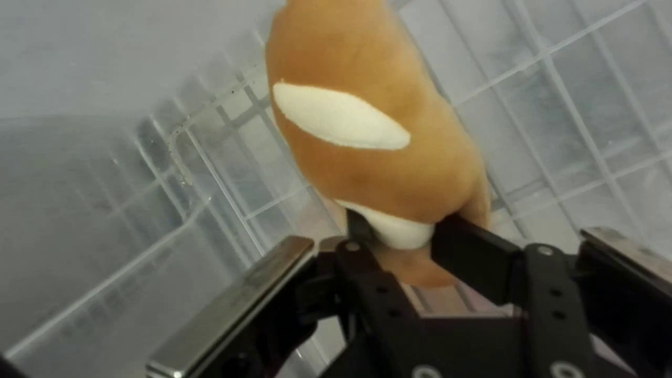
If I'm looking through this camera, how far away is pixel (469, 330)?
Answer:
9.1 cm
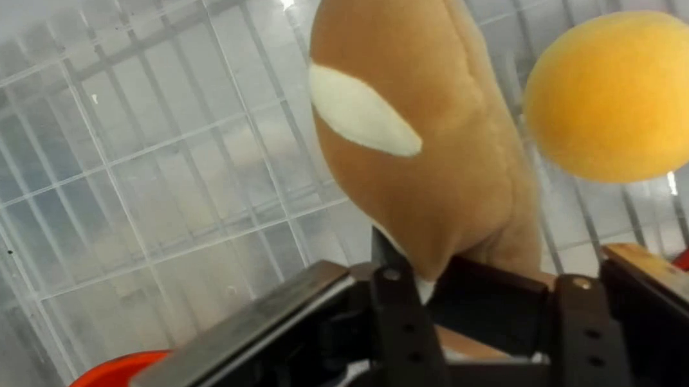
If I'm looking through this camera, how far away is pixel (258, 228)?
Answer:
25.9 cm
